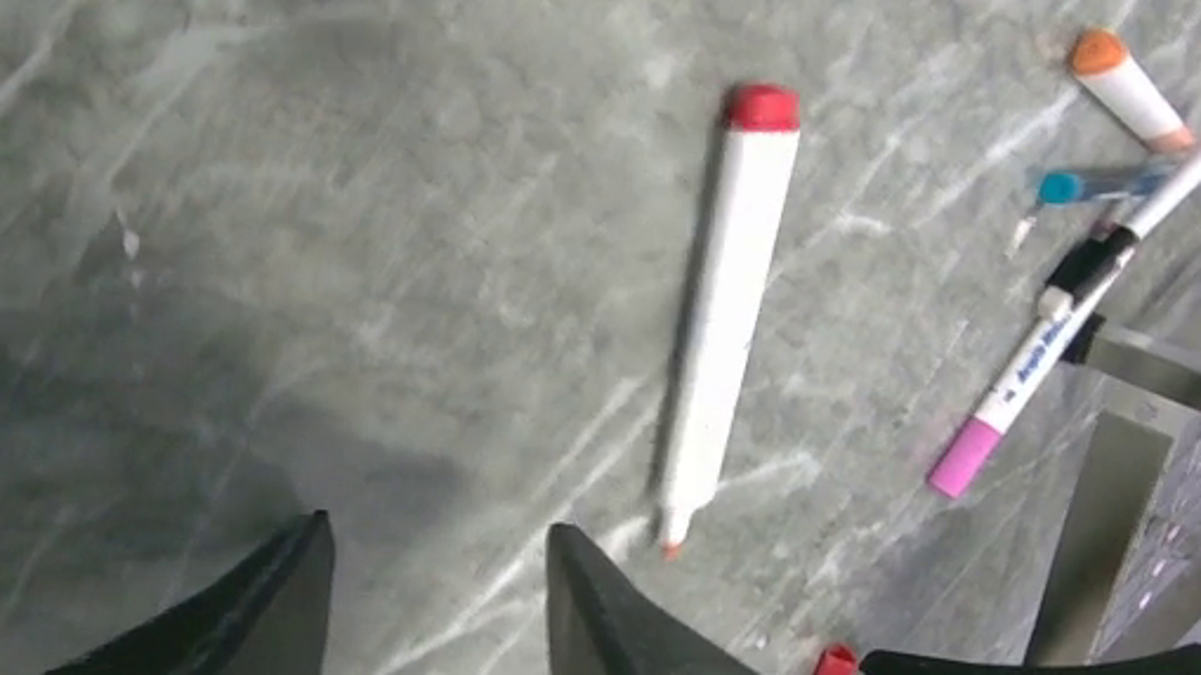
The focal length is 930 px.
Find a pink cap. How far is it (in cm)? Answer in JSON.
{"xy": [980, 437], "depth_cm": 34.4}
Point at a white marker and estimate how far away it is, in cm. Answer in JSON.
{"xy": [758, 152], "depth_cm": 17.5}
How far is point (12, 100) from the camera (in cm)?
9.8
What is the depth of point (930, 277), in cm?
27.0
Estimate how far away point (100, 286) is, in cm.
11.4
